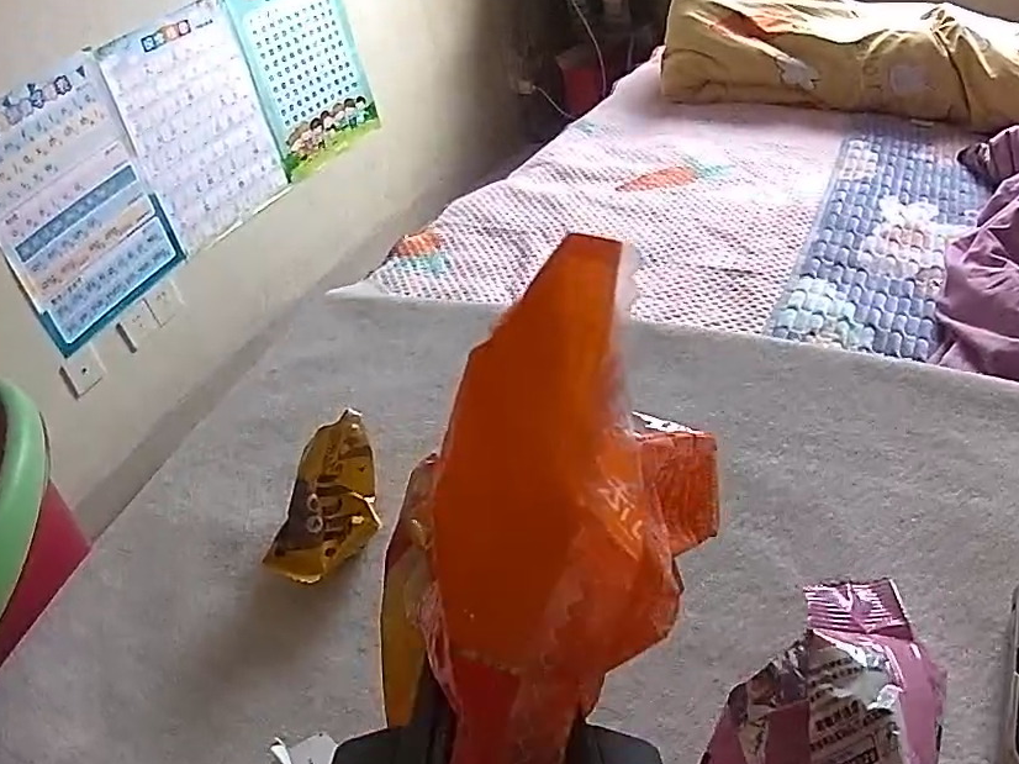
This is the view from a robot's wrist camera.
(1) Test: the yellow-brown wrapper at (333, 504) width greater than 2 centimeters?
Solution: Yes
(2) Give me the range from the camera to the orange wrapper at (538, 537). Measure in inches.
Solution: 3.0 inches
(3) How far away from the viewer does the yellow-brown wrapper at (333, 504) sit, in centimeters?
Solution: 28.5 centimeters
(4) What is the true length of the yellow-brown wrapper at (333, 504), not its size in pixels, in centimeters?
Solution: 6.3 centimeters
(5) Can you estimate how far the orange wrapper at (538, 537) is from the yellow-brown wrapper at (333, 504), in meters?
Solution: 0.218 meters
